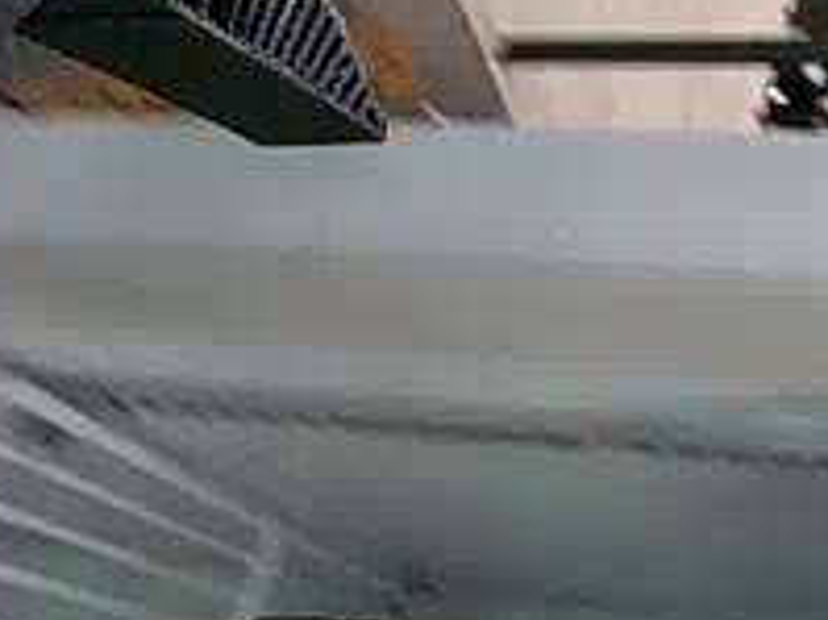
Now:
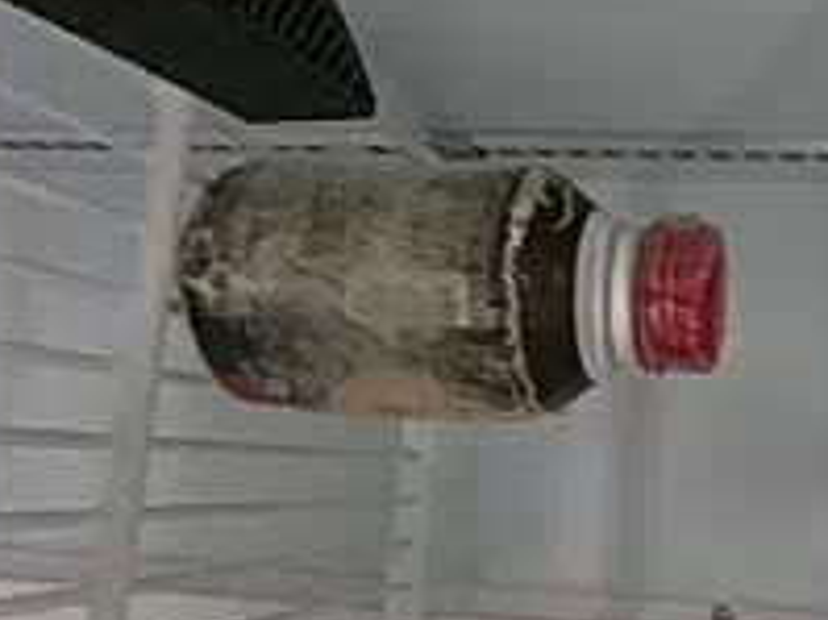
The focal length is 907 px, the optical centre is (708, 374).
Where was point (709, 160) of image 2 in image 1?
[585, 607]
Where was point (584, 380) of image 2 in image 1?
out of view
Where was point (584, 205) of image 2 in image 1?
out of view
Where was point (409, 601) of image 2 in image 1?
out of view
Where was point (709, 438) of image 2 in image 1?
out of view
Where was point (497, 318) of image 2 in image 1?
out of view
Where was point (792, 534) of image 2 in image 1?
out of view
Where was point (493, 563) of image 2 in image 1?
out of view
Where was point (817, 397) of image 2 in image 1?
out of view
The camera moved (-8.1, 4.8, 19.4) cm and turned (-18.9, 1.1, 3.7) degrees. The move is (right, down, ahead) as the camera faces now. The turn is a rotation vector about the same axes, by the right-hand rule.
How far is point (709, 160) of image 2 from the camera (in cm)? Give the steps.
Same point in image 1: (585, 607)
Lens distortion: small
Corrected for the turn = (585, 607) rotated by (18.9, -1.1, -3.7) degrees = (576, 311)
Disparity in y = 311 - 160 = 151 px
Pixels from centre = 311 - 374 = -63 px
Depth = (focal length * move down - pixels from centre * move ahead) / disparity = (907 * 4.8 - (-63) * 19.4) / 151 = (4353.6 - (-1222.2)) / 151 = 5575.8 / 151 = 36.9 cm
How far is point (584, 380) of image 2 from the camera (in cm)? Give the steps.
Same point in image 1: out of view, so can't triangulate
Depth: about 22.2 cm
